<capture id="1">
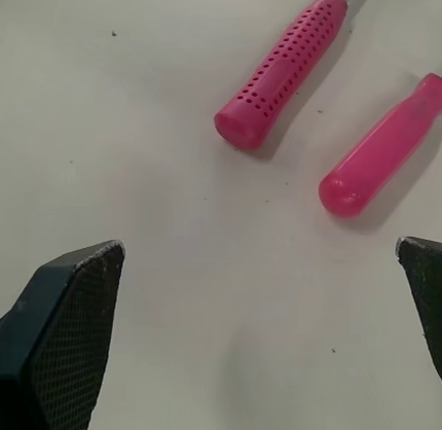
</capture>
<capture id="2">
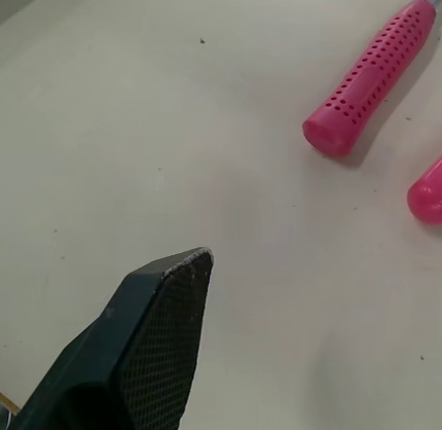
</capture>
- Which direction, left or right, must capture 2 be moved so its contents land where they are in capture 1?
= left
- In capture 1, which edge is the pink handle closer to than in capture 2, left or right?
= left
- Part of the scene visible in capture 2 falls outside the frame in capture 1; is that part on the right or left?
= left
